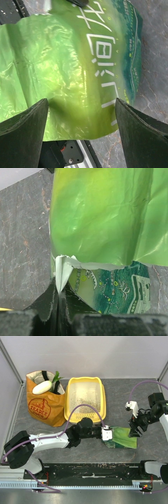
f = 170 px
> Measure how far the bag at (62, 269) is from the gripper's fingertips. Use metres.
0.042
